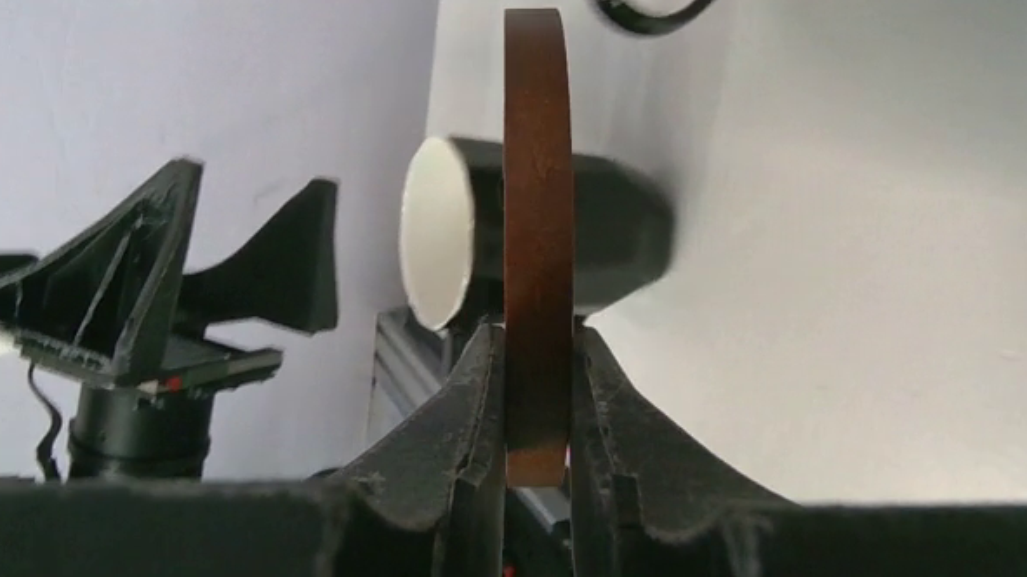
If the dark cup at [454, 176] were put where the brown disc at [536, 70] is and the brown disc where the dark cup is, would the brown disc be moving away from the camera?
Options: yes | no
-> yes
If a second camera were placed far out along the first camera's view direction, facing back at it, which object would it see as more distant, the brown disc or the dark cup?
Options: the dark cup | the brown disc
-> the brown disc
